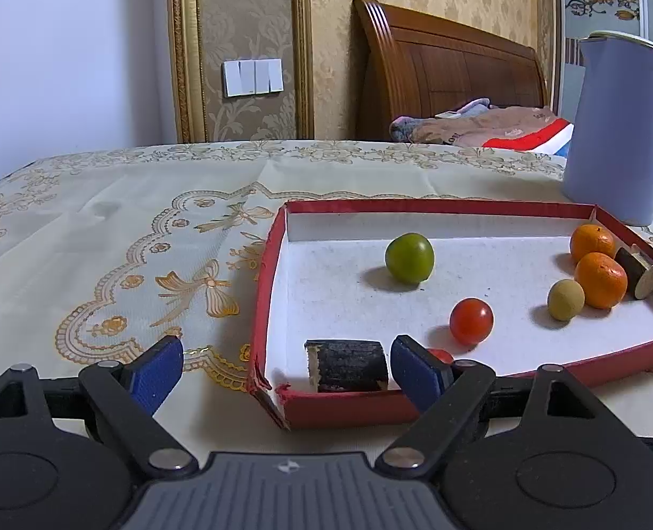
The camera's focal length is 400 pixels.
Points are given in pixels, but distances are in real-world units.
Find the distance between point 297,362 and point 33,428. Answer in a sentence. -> The vector from point 297,362 to point 33,428 has a length of 0.159 m.
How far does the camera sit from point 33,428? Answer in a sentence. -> In this image, the depth of point 33,428 is roughly 0.056 m.
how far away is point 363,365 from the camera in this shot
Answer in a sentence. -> The depth at point 363,365 is 0.163 m.
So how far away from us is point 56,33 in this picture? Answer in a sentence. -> The distance between the camera and point 56,33 comes out to 0.605 m.
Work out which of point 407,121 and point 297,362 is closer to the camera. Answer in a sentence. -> Of point 407,121 and point 297,362, the shallower in depth is point 297,362.
